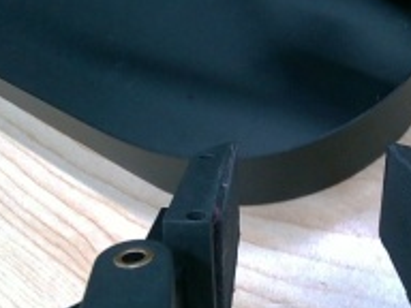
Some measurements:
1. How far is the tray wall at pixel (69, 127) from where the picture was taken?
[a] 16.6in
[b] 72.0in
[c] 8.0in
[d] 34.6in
[c]
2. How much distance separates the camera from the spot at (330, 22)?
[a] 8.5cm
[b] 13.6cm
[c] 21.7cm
[c]
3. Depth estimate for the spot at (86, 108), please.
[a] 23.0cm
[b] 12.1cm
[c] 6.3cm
[a]
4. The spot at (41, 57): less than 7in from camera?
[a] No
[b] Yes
[a]
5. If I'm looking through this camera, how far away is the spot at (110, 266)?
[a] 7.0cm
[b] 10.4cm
[a]
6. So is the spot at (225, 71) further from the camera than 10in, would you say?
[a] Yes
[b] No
[b]
